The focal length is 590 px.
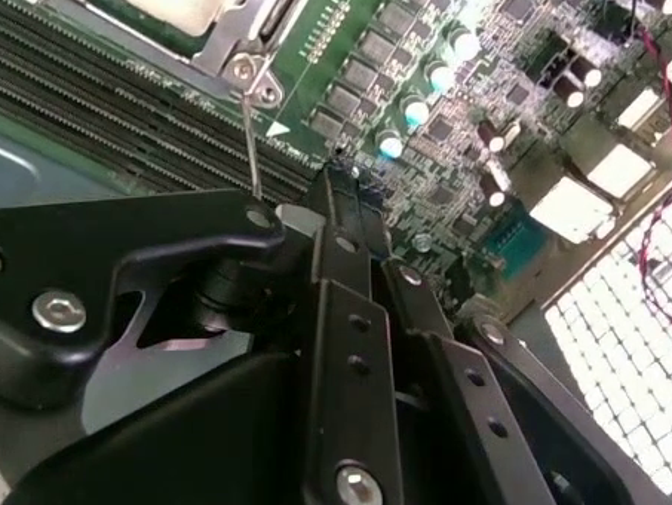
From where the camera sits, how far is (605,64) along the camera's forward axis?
198 mm

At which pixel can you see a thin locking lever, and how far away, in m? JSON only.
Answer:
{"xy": [251, 140], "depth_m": 0.206}

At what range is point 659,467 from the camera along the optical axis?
0.152 m

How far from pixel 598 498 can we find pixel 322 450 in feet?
0.170

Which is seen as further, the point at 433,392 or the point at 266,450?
the point at 433,392

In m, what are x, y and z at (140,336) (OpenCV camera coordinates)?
(-0.033, 0.014, 0.097)

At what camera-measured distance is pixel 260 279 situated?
10.8 cm

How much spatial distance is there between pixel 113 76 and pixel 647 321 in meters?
0.183

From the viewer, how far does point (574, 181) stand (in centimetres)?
19.2

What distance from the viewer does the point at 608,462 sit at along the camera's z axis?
0.095 metres

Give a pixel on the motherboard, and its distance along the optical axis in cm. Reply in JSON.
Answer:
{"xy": [500, 95], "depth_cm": 20.4}

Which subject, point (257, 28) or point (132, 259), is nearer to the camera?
point (132, 259)

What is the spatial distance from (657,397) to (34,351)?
0.155 m

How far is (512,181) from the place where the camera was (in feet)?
0.717

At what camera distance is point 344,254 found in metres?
0.115

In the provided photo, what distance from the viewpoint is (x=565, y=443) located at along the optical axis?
0.326 ft

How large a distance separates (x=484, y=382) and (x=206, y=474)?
0.048 m

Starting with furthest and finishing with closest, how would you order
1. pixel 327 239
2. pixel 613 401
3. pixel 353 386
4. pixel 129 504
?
pixel 613 401 → pixel 327 239 → pixel 353 386 → pixel 129 504

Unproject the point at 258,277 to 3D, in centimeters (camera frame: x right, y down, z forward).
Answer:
(-1.4, 0.4, 10.7)
